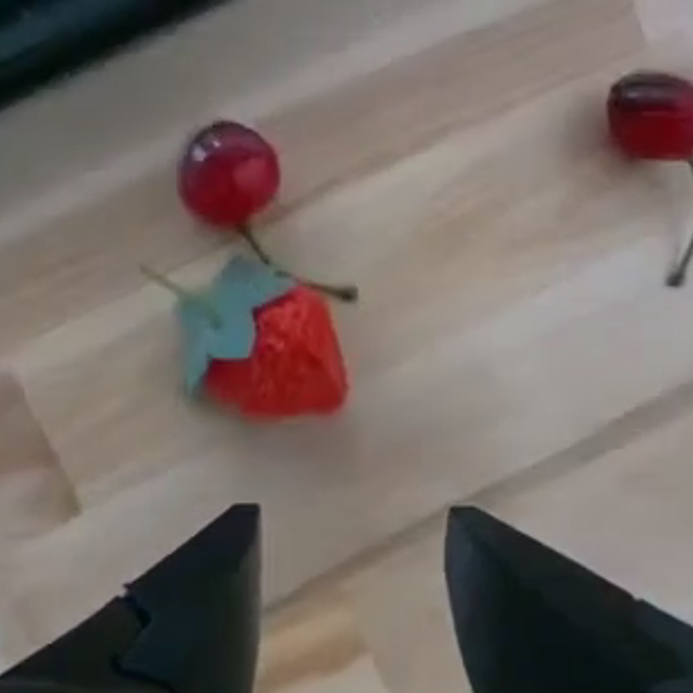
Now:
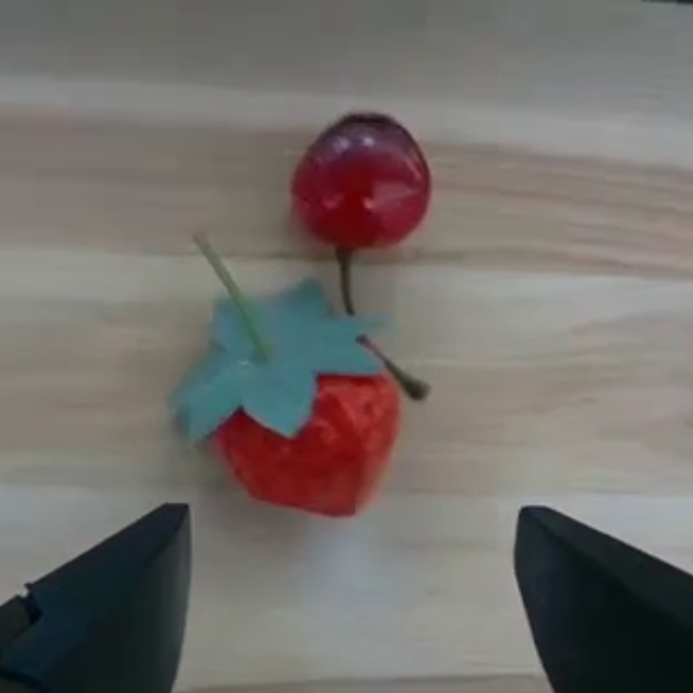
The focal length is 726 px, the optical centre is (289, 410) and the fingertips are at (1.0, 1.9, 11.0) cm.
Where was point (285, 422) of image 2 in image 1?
[242, 350]
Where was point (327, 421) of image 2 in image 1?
[272, 337]
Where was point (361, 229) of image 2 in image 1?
[243, 204]
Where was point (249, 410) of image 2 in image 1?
[214, 355]
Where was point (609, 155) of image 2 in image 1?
[398, 56]
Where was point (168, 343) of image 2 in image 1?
[162, 348]
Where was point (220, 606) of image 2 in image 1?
[288, 516]
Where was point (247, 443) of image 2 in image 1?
[231, 379]
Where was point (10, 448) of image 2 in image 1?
[92, 476]
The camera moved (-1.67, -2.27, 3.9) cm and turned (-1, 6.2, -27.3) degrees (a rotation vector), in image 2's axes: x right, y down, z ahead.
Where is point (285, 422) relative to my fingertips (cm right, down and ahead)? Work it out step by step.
Match in image 1: (242, 350)
Lens distortion: small
Without the rotation = (242, 350) rotated by (1, -6.2, 27.3) degrees = (201, 303)
Disparity in y = 303 − 422 = -119 px
Pixels from centre = 303 − 410 = -107 px
Depth = (focal length × move down − pixels from centre × move ahead) / disparity = (726 × (-2.27) − (-107) × 3.9) / (-119) = (-1648.02 − (-417.3)) / (-119) = -1230.72 / (-119) = 10.3 cm
Right of the camera = (x − centre x) × depth / focal length = (285 − 289) × 10.3 / 726 = -0.1 cm
Down from the camera = (y − centre y) × depth / focal length = (422 − 410) × 10.3 / 726 = 0.2 cm
Offset = (right, down, depth) − fingertips = (-0.1, 0.2, 10.3) − (1.0, 1.9, 11.0) = (-1.1, -1.7, -0.7) cm
Between the fingers? no
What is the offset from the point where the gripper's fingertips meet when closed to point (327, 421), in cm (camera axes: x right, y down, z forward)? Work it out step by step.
Match in image 1: (272, 337)
Lens distortion: small
Without the rotation = (272, 337) rotated by (1, -6.2, 27.3) degrees = (235, 306)
Disparity in y = 306 − 421 = -115 px
Pixels from centre = 306 − 410 = -104 px
Depth = (focal length × move down − pixels from centre × move ahead) / disparity = (726 × (-2.27) − (-104) × 3.9) / (-115) = (-1648.02 − (-405.6)) / (-115) = -1242.42 / (-115) = 10.8 cm
Right of the camera = (x − centre x) × depth / focal length = (327 − 289) × 10.8 / 726 = 0.6 cm
Down from the camera = (y − centre y) × depth / focal length = (421 − 410) × 10.8 / 726 = 0.2 cm
Offset = (right, down, depth) − fingertips = (0.6, 0.2, 10.8) − (1.0, 1.9, 11.0) = (-0.4, -1.7, -0.2) cm
Between the fingers? maybe
